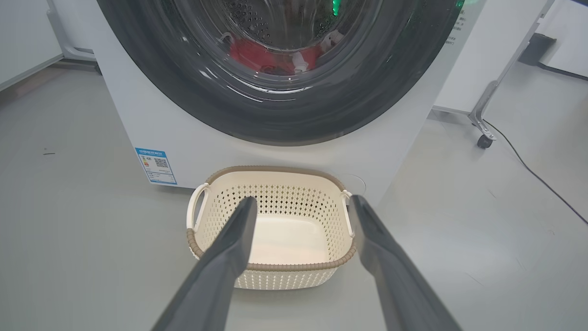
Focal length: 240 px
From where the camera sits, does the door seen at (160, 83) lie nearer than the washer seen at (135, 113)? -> yes
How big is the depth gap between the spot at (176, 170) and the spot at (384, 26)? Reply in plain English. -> by 21.0 centimetres
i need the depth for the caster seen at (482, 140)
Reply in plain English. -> Close to 96.7 centimetres.
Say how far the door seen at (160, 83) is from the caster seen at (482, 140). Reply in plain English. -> Approximately 116.6 centimetres.
